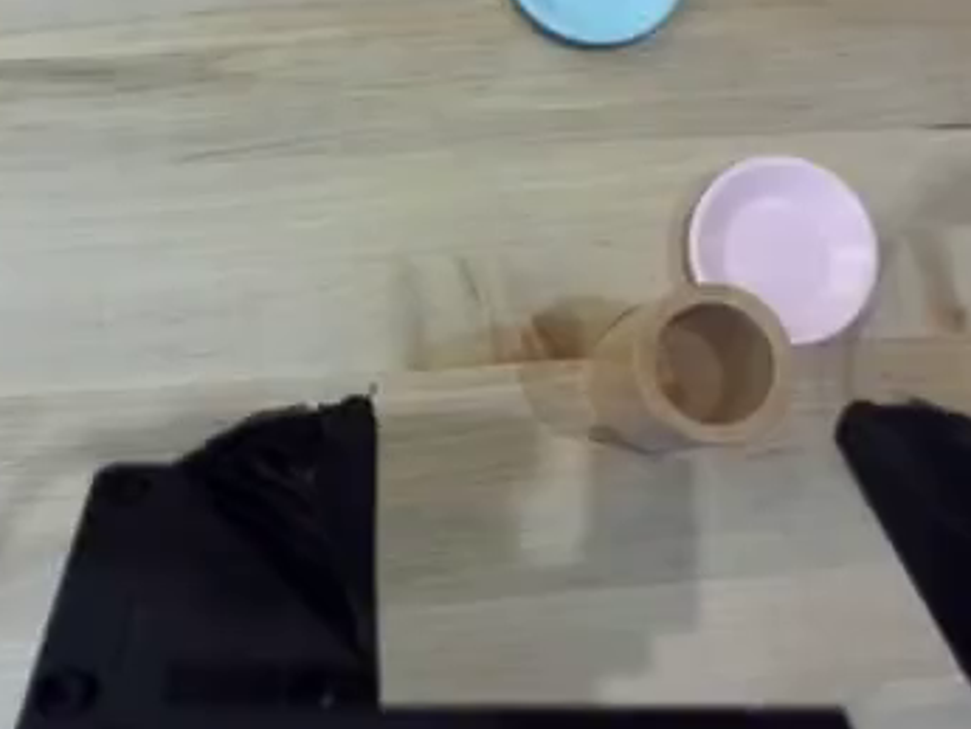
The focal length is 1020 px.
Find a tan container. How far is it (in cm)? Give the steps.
Position in the image: (688, 378)
Edges: (590, 379), (788, 356)
Span in the image = sqrt((788 - 590)^2 + (379 - 356)^2) = 199 px
Real span: about 7.1 cm
Distance = focal length * real span / span in the image = 1020 * 7.1 / 199 = 36.4 cm
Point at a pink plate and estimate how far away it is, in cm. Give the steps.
Position in the image: (783, 240)
Edges: (706, 189), (869, 295)
Span in the image = sqrt((869 - 706)^2 + (295 - 189)^2) = 194 px
Real span: about 7.9 cm
Distance = focal length * real span / span in the image = 1020 * 7.9 / 194 = 41.5 cm
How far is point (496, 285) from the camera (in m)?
0.419
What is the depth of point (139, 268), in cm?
40.8
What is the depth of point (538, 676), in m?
0.397
